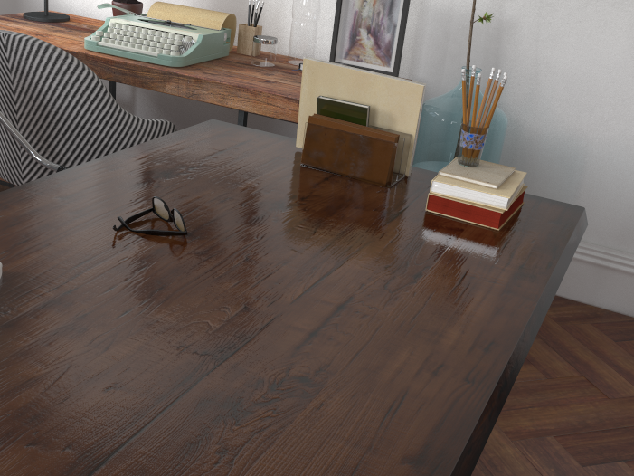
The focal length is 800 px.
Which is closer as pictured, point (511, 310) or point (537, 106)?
point (511, 310)

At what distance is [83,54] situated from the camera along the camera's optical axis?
9.46ft

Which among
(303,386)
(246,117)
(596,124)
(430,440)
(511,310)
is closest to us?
(430,440)

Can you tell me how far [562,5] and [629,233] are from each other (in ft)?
2.88

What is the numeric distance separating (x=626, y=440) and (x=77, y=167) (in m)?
1.71

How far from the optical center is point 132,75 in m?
2.82

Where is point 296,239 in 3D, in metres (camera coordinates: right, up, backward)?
(-0.04, 0.00, -1.49)

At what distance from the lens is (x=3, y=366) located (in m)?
1.00

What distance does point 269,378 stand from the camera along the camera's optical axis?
1.05 m

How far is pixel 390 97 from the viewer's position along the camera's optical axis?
1857mm

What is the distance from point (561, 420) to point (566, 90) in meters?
1.24

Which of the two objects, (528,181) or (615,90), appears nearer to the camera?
(615,90)

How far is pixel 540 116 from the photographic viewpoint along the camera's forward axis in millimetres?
3057

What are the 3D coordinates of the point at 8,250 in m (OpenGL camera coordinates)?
(-0.51, -0.02, -1.30)

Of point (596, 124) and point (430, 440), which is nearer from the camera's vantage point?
point (430, 440)

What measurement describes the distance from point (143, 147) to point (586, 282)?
1972 mm

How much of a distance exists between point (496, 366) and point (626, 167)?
2.08m

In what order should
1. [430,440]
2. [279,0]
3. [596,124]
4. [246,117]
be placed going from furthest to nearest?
[279,0] > [596,124] > [246,117] > [430,440]

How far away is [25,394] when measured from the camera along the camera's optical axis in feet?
3.12

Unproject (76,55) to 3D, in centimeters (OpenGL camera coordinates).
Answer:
(-89, 67, -290)

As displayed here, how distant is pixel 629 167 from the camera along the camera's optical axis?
2984 millimetres

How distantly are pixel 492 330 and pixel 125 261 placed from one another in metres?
0.60

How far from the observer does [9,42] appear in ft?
7.58
